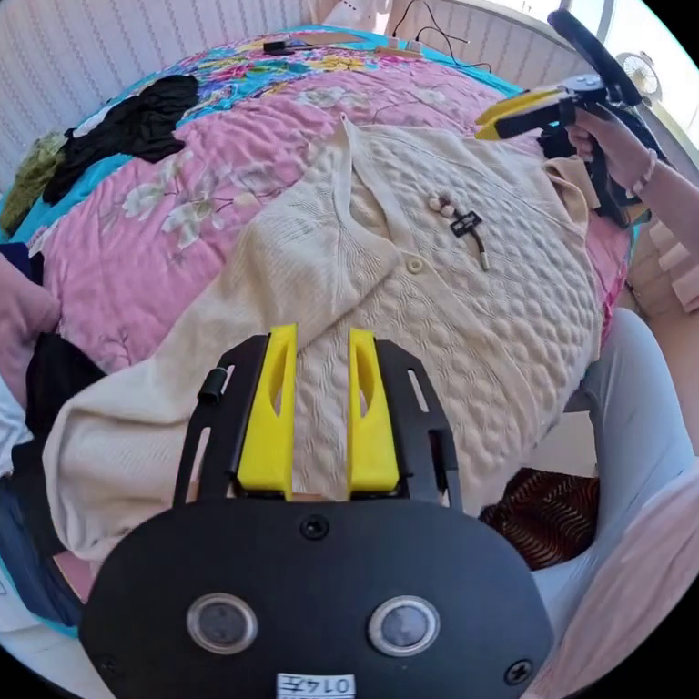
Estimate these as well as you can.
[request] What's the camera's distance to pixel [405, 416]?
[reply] 8.2 cm
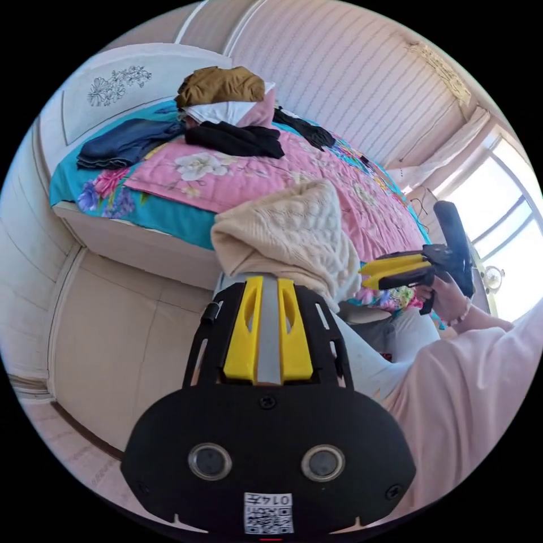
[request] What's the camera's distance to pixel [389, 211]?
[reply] 70.9 cm
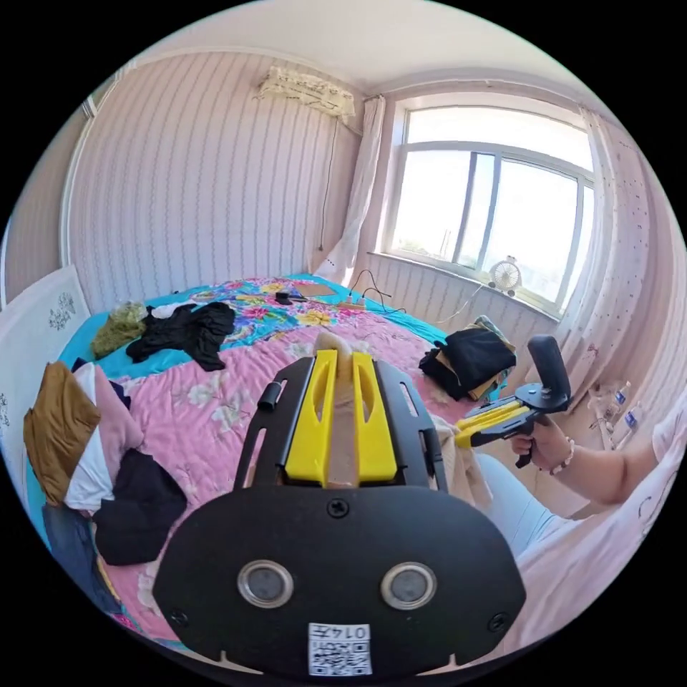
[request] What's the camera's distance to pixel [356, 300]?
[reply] 153.3 cm
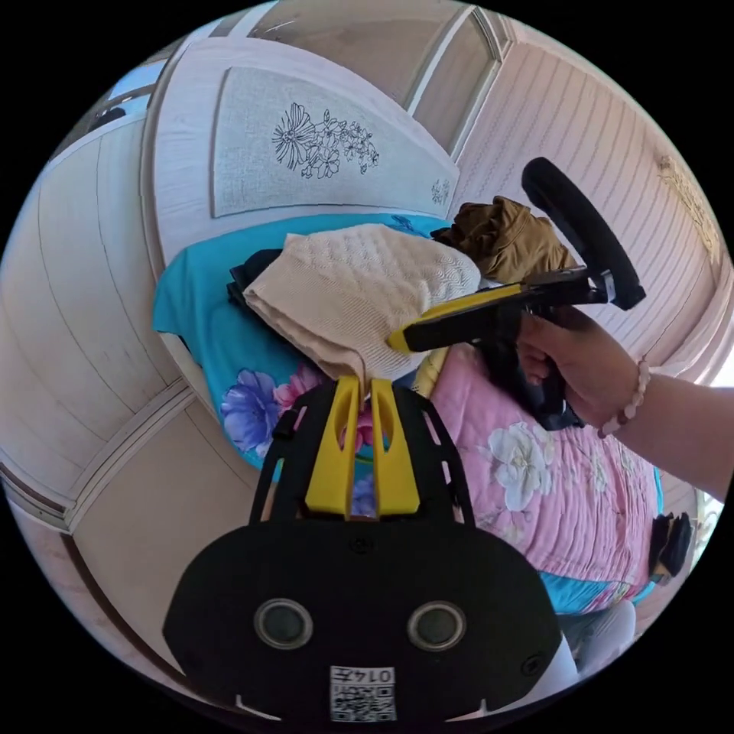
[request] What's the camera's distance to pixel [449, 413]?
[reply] 25.7 cm
